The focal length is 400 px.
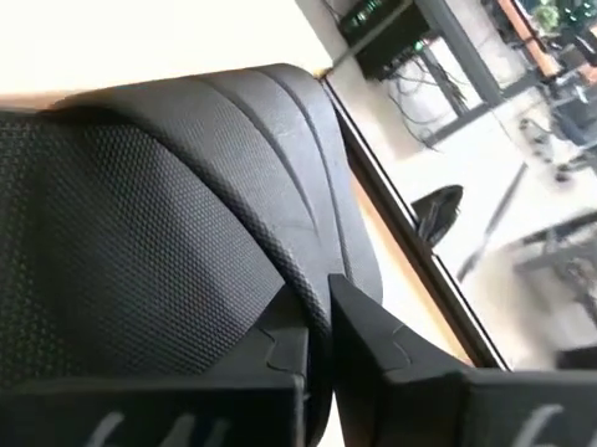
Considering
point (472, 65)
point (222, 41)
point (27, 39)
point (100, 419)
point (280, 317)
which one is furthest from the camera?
point (472, 65)

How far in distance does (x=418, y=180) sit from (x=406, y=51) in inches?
30.22

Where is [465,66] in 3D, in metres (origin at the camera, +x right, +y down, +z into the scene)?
(0.998, -0.941, 2.434)

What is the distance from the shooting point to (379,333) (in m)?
0.072

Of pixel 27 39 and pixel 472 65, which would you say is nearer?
pixel 27 39

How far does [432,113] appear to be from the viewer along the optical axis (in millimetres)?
2758

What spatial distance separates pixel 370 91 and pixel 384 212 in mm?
2318

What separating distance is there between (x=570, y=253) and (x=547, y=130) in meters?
1.248

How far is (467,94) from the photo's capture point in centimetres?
262.4

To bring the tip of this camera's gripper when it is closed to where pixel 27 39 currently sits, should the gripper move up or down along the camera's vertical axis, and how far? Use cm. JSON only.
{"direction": "up", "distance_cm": 9.1}

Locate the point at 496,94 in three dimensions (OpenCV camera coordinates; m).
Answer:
(1.171, -0.761, 2.414)

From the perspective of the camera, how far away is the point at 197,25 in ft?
0.749

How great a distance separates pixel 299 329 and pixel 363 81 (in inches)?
104.88

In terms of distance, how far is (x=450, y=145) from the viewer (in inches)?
116.95

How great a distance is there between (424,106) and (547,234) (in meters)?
1.522

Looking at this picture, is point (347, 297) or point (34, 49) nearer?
point (347, 297)

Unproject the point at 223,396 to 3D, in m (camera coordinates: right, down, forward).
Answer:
(-0.007, 0.015, 0.035)

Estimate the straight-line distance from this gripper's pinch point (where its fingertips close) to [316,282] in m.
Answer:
0.021

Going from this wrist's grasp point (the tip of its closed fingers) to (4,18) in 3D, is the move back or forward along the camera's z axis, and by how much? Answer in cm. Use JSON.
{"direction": "forward", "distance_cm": 3.9}

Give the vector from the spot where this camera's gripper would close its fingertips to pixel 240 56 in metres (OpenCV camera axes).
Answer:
(-0.042, -0.122, 0.136)

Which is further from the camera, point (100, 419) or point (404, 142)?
point (404, 142)

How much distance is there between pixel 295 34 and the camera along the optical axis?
303 mm

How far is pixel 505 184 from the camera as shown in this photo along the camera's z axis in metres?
3.460

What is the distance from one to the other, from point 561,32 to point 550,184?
171.4cm

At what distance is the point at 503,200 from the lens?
323.7 cm

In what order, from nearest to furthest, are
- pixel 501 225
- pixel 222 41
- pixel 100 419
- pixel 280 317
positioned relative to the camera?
pixel 100 419 < pixel 280 317 < pixel 222 41 < pixel 501 225

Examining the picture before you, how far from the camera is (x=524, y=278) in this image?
2.966 m
